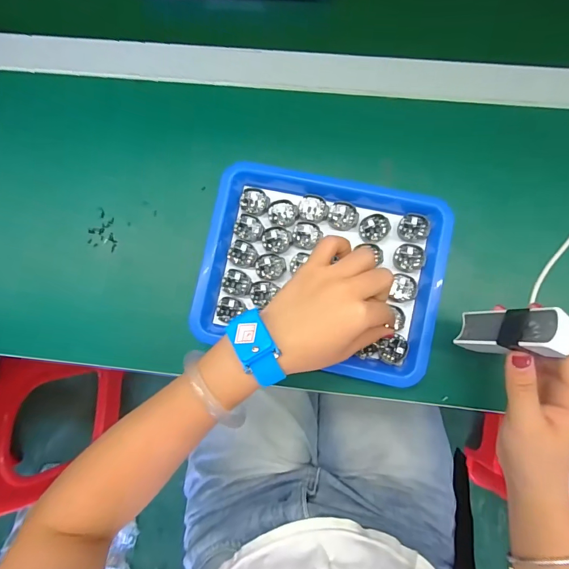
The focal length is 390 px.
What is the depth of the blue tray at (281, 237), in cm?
36.1
